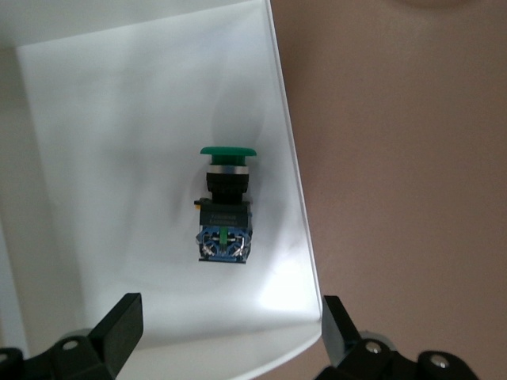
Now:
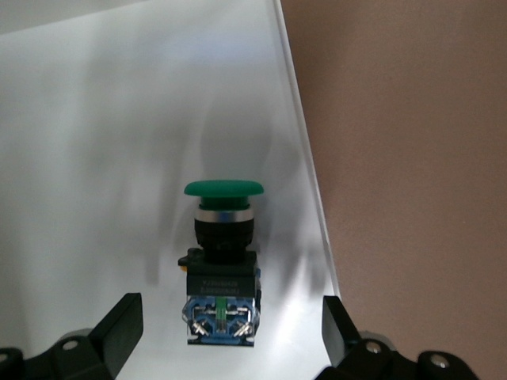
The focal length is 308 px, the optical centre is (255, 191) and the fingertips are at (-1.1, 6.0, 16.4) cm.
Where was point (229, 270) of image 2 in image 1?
[230, 208]
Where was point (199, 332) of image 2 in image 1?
[207, 252]
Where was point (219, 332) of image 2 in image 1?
[221, 252]
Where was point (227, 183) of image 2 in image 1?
[231, 147]
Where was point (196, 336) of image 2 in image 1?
[204, 256]
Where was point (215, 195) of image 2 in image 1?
[221, 153]
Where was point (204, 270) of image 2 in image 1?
[212, 208]
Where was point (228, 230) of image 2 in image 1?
[230, 179]
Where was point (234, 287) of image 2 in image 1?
[233, 220]
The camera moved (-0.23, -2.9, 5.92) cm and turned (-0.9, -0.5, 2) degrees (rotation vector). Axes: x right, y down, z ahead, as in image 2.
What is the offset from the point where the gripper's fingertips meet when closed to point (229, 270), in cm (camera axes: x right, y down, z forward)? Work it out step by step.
Match in image 1: (230, 208)
Lens distortion: small
Without the rotation = (230, 208) rotated by (0.9, 0.5, -2) degrees = (233, 204)
Disparity in y = 204 - 270 = -66 px
Pixels from centre = 204 - 191 = 13 px
Depth = (focal length * move down - pixels from centre * move ahead) / disparity = (308 * (-2.9) - 13 * 5.92) / (-66) = (-893.2 - 76.96) / (-66) = -970.16 / (-66) = 14.7 cm
Right of the camera = (x - centre x) * depth / focal length = (229 - 255) * 14.7 / 308 = -1.2 cm
Down from the camera = (y - centre y) * depth / focal length = (270 - 191) * 14.7 / 308 = 3.8 cm
Offset = (right, down, depth) - fingertips = (-1.2, 3.8, 14.7) - (-1.1, 6.0, 16.4) = (-0.1, -2.2, -1.7) cm
If I closed now, would that point be between the fingertips? no
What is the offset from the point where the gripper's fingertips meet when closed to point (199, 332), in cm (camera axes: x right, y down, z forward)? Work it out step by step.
Match in image 1: (207, 252)
Lens distortion: small
Without the rotation = (207, 252) rotated by (0.9, 0.5, -2) degrees = (212, 248)
Disparity in y = 248 - 332 = -84 px
Pixels from centre = 248 - 191 = 57 px
Depth = (focal length * move down - pixels from centre * move ahead) / disparity = (308 * (-2.9) - 57 * 5.92) / (-84) = (-893.2 - 337.44) / (-84) = -1230.64 / (-84) = 14.7 cm
Right of the camera = (x - centre x) * depth / focal length = (199 - 255) * 14.7 / 308 = -2.7 cm
Down from the camera = (y - centre y) * depth / focal length = (332 - 191) * 14.7 / 308 = 6.7 cm
Offset = (right, down, depth) - fingertips = (-2.7, 6.7, 14.7) - (-1.1, 6.0, 16.4) = (-1.6, 0.7, -1.7) cm
If I closed now, would that point be between the fingertips? yes
